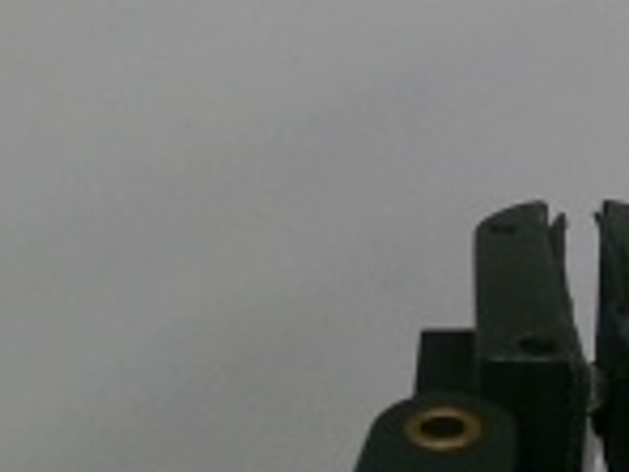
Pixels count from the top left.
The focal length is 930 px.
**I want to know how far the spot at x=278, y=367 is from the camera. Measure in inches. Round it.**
7 inches

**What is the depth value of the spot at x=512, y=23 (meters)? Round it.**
0.21 meters

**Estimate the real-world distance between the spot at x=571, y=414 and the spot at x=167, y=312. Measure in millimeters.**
118 millimeters

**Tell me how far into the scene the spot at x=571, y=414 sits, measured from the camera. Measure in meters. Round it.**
0.08 meters

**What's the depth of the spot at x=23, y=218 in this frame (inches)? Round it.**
8 inches

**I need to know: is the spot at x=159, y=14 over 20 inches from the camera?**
nope

